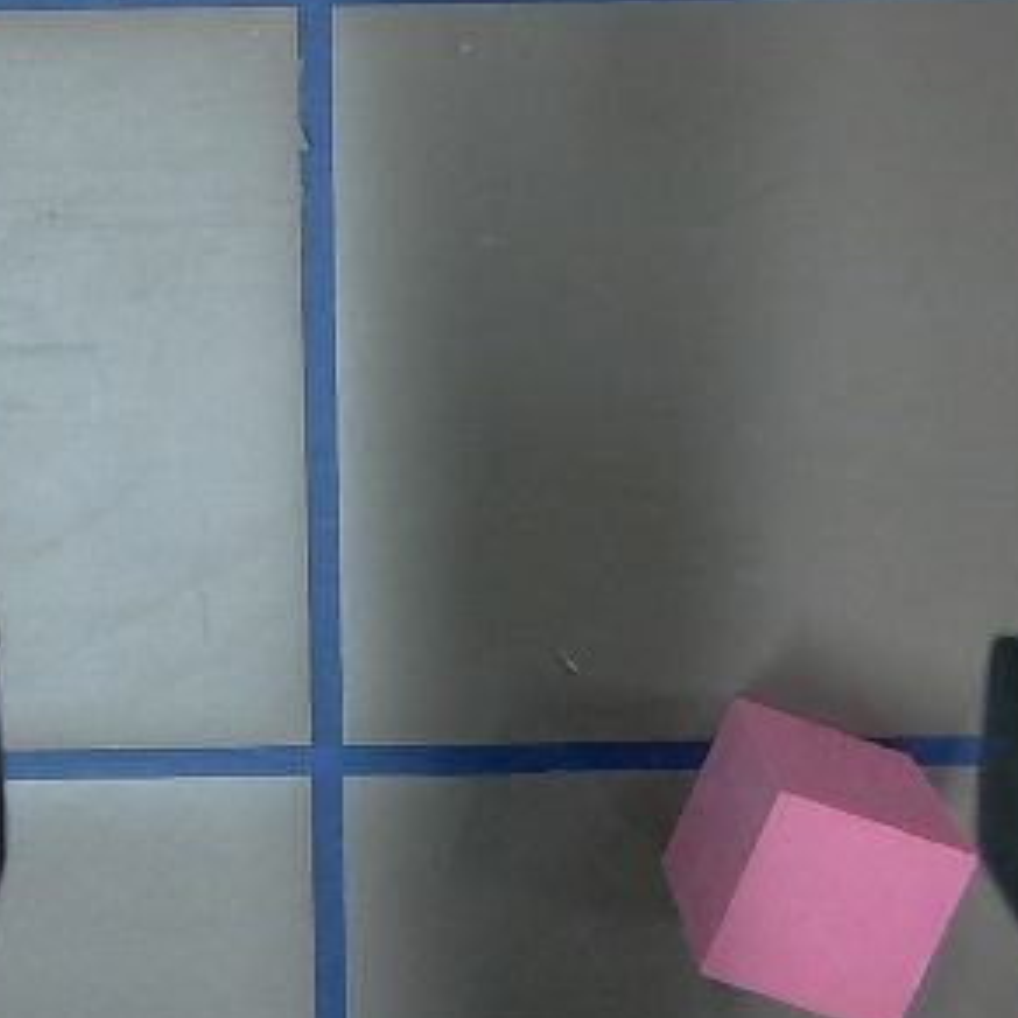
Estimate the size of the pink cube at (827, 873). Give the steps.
True size ≈ 7.9 cm
Edges: (683, 812), (947, 925)
Apparent size = √((947 - 683)² + (925 - 812)²) = 287 px
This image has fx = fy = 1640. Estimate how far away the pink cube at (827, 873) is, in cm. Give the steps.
Distance from the camera = focal length × true size / apparent size = 1640 × 7.9 / 287 = 45.1 cm
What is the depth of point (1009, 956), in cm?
51.3
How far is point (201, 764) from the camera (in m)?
0.50
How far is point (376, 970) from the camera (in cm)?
51.4
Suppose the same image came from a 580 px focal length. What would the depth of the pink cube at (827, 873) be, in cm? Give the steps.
Distance from the camera = focal length × true size / apparent size = 580 × 7.9 / 287 = 16.0 cm
